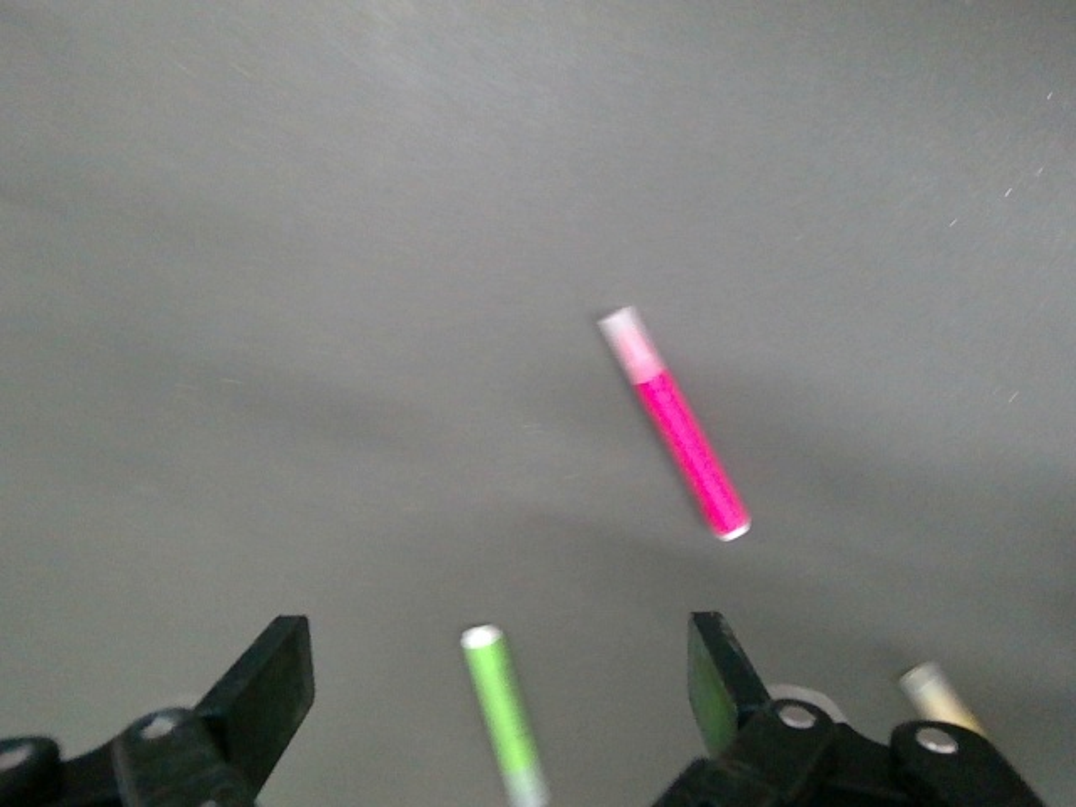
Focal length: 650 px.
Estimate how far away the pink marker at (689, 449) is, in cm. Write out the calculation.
Real size ~ 13.2 cm
Opposite edges: (613, 313), (737, 534)
Size in the image = sqrt((737 - 613)**2 + (534 - 313)**2) = 253 px
Distance from the camera = focal length * real size / size in the image = 650 * 13.2 / 253 = 33.9 cm
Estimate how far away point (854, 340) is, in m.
0.310
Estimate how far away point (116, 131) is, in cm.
31.3
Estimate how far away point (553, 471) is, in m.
0.345
